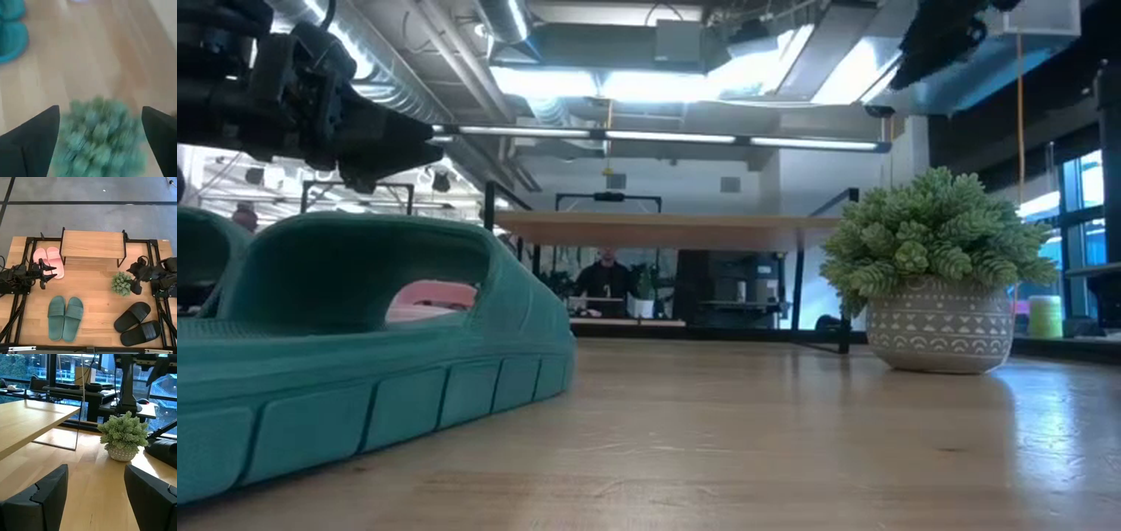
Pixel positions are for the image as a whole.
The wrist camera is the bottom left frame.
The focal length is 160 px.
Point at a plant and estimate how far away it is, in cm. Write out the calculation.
Pixel: (124, 440)
Endpoints: (110, 416), (137, 451)
Span in the image = sqrt((137 - 110)**2 + (451 - 416)**2) = 44 px
Real span ~ 13.3 cm
Distance from the camera = focal length * real span / span in the image = 160 * 13.3 / 44 = 48.4 cm
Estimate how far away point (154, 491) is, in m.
0.069
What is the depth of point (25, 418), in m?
0.331
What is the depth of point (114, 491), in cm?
35.9
